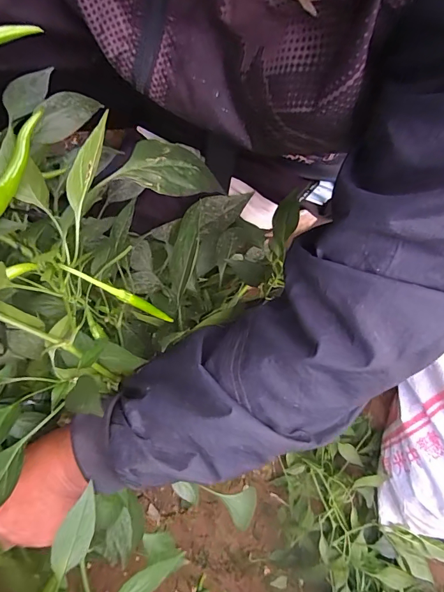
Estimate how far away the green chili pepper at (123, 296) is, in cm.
25.5
